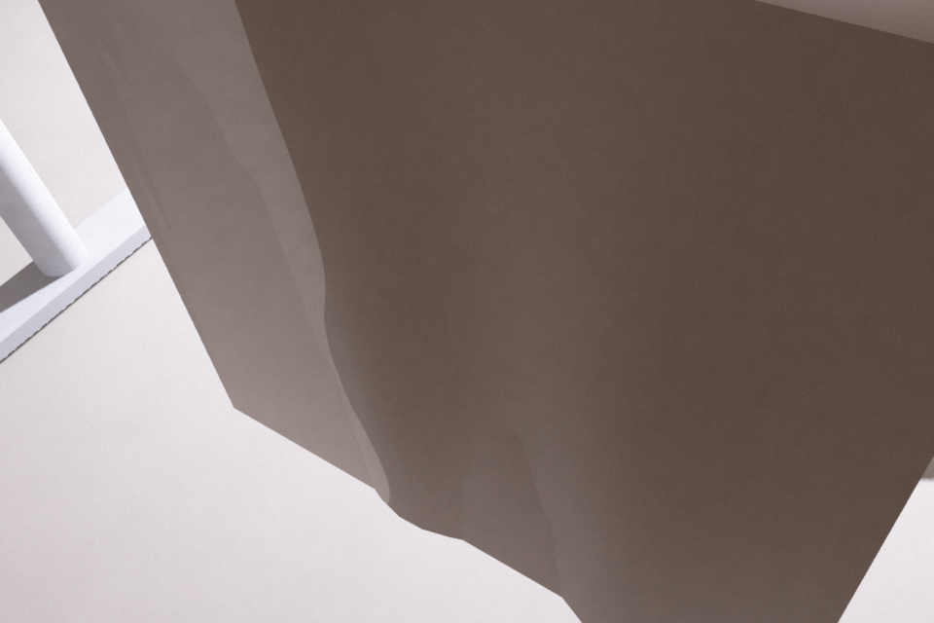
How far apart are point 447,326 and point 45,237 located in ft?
0.92

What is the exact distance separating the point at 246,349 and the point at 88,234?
20.8cm

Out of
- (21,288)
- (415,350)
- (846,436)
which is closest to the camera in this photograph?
(846,436)

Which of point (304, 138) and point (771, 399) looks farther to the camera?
point (304, 138)

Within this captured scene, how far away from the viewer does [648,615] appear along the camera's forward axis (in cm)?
19.7

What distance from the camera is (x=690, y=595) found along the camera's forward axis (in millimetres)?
180

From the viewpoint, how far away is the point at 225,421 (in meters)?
0.35

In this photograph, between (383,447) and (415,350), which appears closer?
(415,350)

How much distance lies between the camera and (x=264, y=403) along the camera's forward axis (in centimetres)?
27.3

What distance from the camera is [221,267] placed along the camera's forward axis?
0.731ft

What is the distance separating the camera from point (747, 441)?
134 millimetres

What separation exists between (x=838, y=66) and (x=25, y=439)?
35.7 centimetres

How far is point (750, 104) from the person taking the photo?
0.09m

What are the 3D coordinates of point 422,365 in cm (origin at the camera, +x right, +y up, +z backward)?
(-1.0, -1.2, -18.9)

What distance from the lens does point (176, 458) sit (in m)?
0.34

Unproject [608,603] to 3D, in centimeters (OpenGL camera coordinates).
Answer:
(3.4, -7.0, -20.8)

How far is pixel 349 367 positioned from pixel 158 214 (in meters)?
0.07

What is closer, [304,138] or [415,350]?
[304,138]

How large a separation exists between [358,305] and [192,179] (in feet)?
0.17

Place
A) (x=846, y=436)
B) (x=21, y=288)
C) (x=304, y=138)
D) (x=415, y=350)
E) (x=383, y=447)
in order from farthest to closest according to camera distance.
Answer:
1. (x=21, y=288)
2. (x=383, y=447)
3. (x=415, y=350)
4. (x=304, y=138)
5. (x=846, y=436)

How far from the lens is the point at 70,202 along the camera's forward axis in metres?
0.45

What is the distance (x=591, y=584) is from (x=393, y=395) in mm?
67

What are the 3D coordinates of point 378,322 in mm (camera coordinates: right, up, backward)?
(-19, -2, -185)
